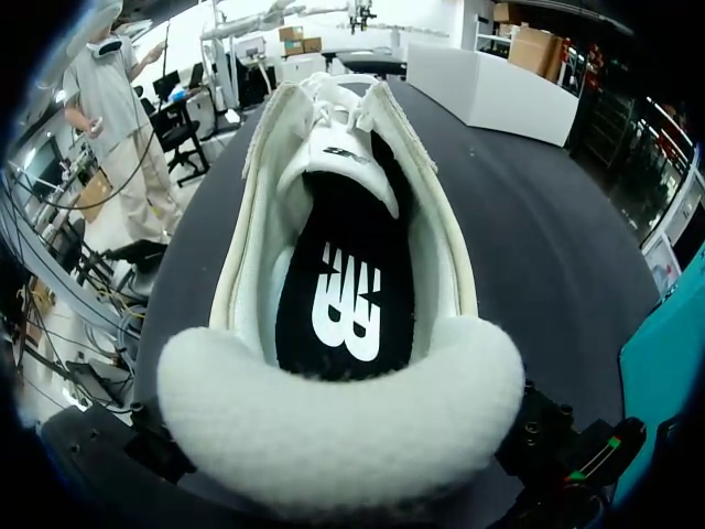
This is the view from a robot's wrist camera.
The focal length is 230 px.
Depth of the spot at pixel 164,224 from the viewer? Reply in plain English.

In this image, the depth of the spot at pixel 164,224 is roughly 1076 mm.

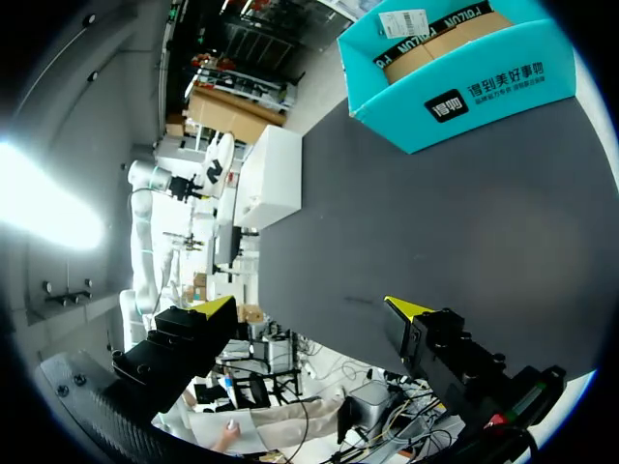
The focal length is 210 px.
Depth of the spot at pixel 235,285 from the viewer? Reply in plain English.

In this image, the depth of the spot at pixel 235,285 is roughly 3751 mm.

